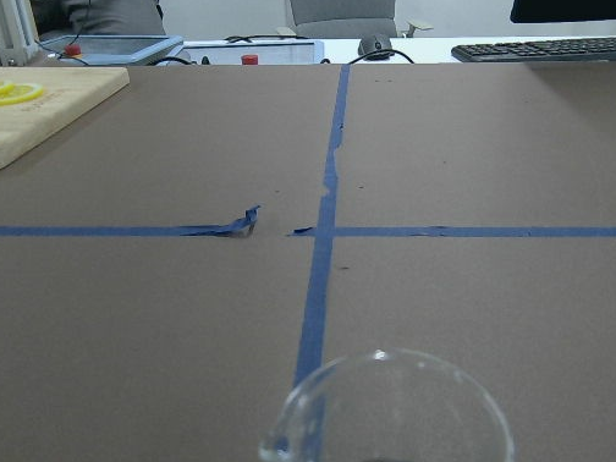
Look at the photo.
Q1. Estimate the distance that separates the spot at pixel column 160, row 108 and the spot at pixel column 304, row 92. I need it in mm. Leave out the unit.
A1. 142

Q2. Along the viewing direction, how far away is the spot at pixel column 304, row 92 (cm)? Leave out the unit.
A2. 57.1

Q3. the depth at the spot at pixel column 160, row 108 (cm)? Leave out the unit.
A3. 53.8

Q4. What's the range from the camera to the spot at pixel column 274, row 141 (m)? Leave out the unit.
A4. 0.452

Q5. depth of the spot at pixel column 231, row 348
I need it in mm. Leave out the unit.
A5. 242

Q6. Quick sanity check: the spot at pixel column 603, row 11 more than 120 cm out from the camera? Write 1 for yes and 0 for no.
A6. 0

